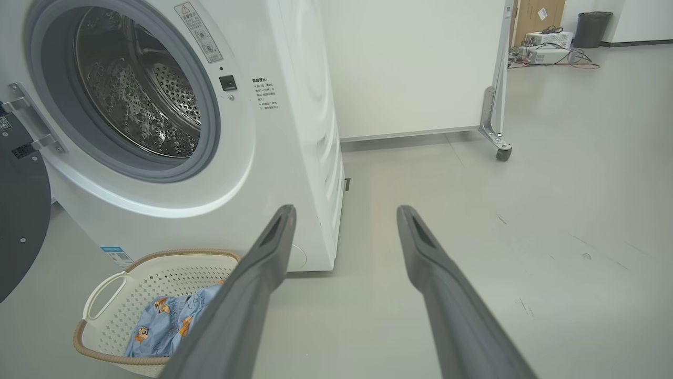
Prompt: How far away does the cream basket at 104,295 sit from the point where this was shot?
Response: approximately 494 mm

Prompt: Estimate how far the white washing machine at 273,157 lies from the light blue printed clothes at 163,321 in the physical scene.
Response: approximately 390 mm

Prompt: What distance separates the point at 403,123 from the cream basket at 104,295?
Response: approximately 1035 mm

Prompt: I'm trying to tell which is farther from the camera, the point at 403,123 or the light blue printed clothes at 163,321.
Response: the point at 403,123

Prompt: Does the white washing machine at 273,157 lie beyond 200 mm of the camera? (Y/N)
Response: Y

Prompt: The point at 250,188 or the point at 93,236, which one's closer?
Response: the point at 250,188

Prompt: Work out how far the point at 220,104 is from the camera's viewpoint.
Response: approximately 406 mm

